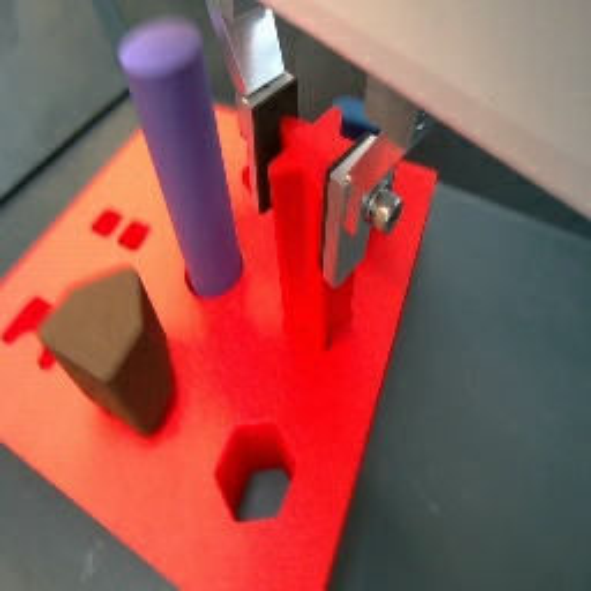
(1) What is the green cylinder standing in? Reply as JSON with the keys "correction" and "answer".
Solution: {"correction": "The cylinder is purple, not green.", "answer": "It is standing in a hole in the board."}
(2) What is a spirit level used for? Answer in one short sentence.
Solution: A spirit level is used to check whether a surface is level or upright.
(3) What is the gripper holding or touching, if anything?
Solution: The gripper is holding a tall red peg with a star-shaped top between its two fingers.
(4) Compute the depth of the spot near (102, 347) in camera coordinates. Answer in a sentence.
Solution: The distance between the lens and the spot near (102, 347) is 0.133 m.
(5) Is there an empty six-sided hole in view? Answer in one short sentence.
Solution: Yes, there is an empty six-sided hole near the bottom of the photo.
